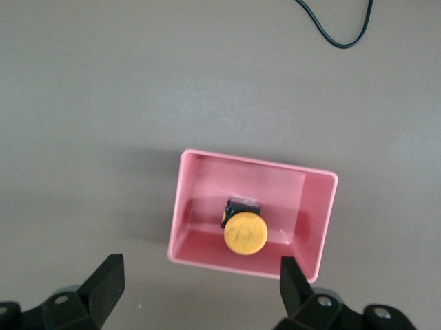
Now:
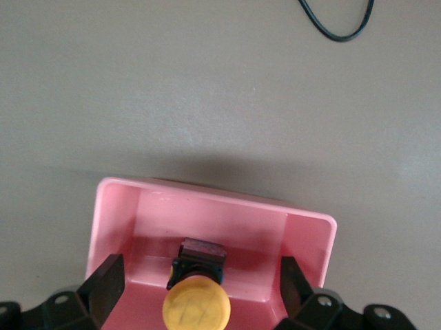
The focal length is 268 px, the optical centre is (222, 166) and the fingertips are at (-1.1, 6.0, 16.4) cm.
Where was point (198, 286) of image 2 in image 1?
[247, 217]
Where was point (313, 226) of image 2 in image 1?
[321, 181]
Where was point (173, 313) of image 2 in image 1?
[231, 234]
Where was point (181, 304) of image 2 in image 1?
[236, 228]
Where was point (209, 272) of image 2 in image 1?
[251, 213]
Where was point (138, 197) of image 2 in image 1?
[198, 166]
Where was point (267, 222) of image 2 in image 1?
[289, 182]
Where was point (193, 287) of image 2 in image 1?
[244, 217]
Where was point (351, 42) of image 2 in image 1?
[352, 48]
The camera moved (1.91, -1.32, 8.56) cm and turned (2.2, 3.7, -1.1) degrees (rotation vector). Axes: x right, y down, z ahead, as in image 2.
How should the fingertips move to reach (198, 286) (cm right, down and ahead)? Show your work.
Match in image 1: (247, 217)
Lens distortion: small
With the camera's turn undone = (247, 217) rotated by (-2.2, -3.7, 1.1) degrees = (229, 228)
Parallax in y = 228 - 286 = -58 px
Pixels from centre = 228 - 166 = 62 px
Depth = (focal length * move down - pixels from centre * move ahead) / parallax = (268 * (-1.32) - 62 * 8.56) / (-58) = (-353.76 - 530.72) / (-58) = -884.48 / (-58) = 15.2 cm
Right of the camera ~ -1.3 cm
Down from the camera ~ 7.0 cm
Offset = (right, down, depth) - fingertips = (-1.3, 7.0, 15.2) - (-1.1, 6.0, 16.4) = (-0.2, 1.0, -1.2) cm
Between the fingers? yes
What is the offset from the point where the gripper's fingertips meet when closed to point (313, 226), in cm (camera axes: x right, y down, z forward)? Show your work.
Match in image 1: (321, 181)
Lens distortion: small
With the camera's turn undone = (321, 181) rotated by (-2.2, -3.7, 1.1) degrees = (302, 193)
Parallax in y = 193 - 226 = -33 px
Pixels from centre = 193 - 166 = 27 px
Depth = (focal length * move down - pixels from centre * move ahead) / parallax = (268 * (-1.32) - 27 * 8.56) / (-33) = (-353.76 - 231.12) / (-33) = -584.88 / (-33) = 17.7 cm
Right of the camera = (x - centre x) * depth / focal length = (313 - 222) * 17.7 / 268 = 6.0 cm
Down from the camera = (y - centre y) * depth / focal length = (226 - 166) * 17.7 / 268 = 4.0 cm
Offset = (right, down, depth) - fingertips = (6.0, 4.0, 17.7) - (-1.1, 6.0, 16.4) = (7.1, -2.0, 1.3) cm
Between the fingers? no
